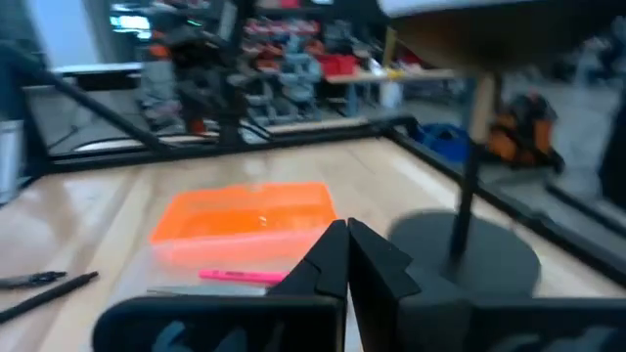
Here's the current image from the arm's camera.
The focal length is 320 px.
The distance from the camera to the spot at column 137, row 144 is 69.4 centimetres.
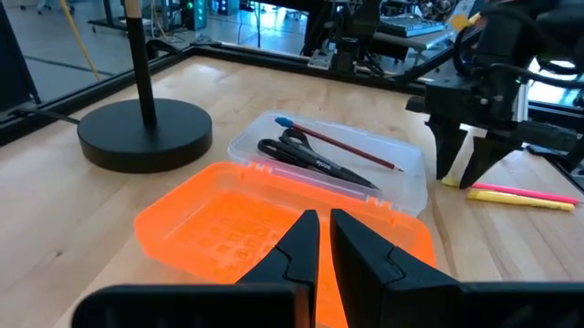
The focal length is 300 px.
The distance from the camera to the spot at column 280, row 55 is 75.6 centimetres.
